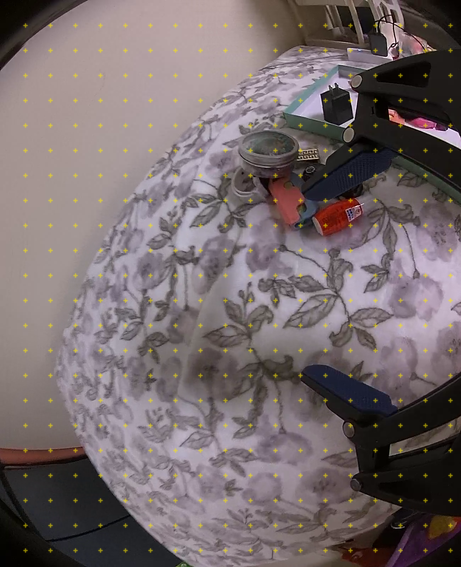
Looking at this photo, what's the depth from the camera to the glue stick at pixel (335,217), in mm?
199mm

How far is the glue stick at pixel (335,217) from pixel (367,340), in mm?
125mm

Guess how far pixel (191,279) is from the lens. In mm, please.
277mm

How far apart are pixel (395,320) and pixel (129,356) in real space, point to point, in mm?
359mm

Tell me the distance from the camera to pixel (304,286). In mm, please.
217mm

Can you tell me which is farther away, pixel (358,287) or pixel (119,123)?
pixel (119,123)

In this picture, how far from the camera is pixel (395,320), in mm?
172mm

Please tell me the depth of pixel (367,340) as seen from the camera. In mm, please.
180mm

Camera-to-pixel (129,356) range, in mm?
297mm

